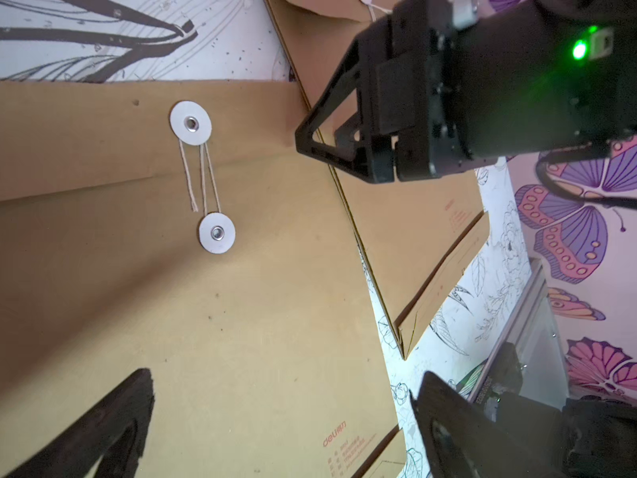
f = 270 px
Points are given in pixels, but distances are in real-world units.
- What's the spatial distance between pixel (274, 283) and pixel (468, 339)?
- 30.5 cm.
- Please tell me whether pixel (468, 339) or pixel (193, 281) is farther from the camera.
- Pixel (468, 339).
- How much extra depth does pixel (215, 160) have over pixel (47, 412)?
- 5.5 cm.
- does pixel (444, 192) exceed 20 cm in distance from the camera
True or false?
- True.
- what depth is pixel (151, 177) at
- 14.0 cm.
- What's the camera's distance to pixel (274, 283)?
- 19.0 cm.
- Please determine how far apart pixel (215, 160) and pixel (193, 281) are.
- 7.2 cm.
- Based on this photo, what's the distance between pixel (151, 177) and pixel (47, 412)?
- 11.5 cm.
